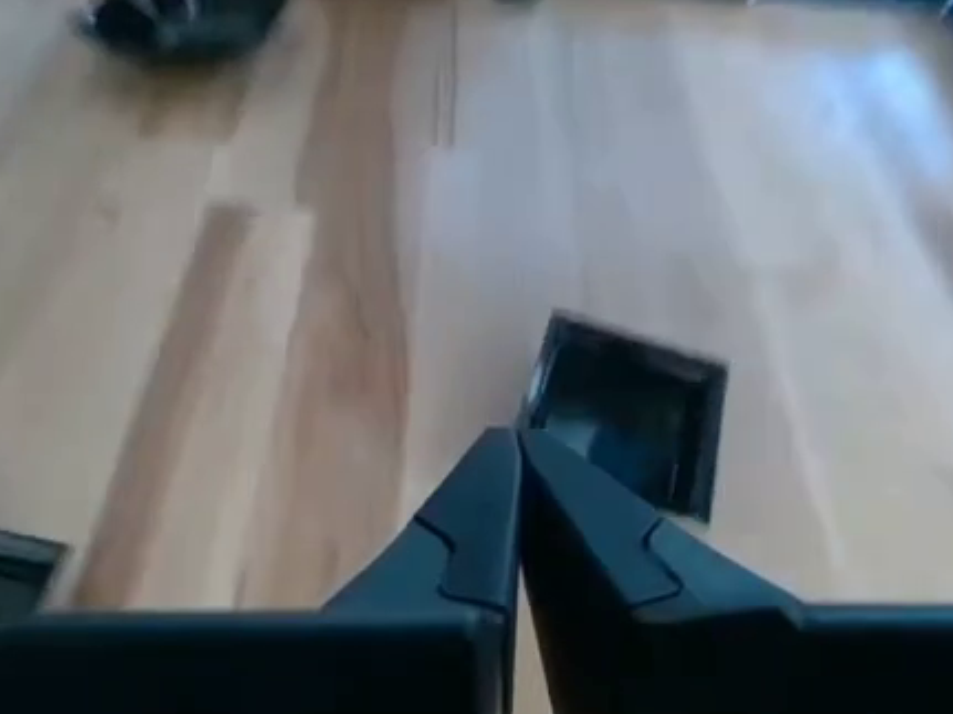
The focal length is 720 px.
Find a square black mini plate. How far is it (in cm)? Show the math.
Pixel: (626, 396)
Edge pixels: (532, 384), (717, 443)
Apparent span = sqrt((717 - 532)^2 + (443 - 384)^2) = 194 px
Physical span ≈ 6.4 cm
Depth = focal length * physical span / apparent span = 720 * 6.4 / 194 = 23.8 cm
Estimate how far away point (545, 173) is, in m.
0.316
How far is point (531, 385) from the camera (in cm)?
24.4
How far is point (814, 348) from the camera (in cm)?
26.9
